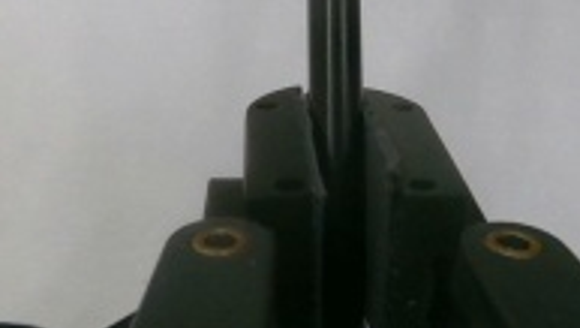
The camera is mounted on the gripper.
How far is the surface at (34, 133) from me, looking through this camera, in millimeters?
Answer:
200 millimeters from the camera.
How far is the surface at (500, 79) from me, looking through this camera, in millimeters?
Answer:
188 millimeters from the camera.
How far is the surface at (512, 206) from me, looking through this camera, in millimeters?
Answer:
168 millimeters from the camera.
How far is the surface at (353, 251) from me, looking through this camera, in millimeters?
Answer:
93 millimeters from the camera.
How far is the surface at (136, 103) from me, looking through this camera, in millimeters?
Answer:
200 millimeters from the camera.
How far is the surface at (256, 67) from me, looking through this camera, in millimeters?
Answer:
201 millimeters from the camera.
